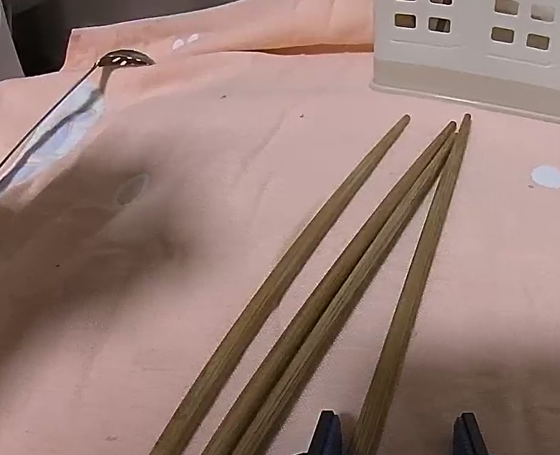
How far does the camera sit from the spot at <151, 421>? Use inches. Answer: 5.2
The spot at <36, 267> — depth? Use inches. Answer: 8.3
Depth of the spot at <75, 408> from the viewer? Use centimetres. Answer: 14.2
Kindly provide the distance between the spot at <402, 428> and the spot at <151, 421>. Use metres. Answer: 0.082
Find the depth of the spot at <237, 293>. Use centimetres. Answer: 16.9
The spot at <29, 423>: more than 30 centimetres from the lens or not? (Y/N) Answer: N
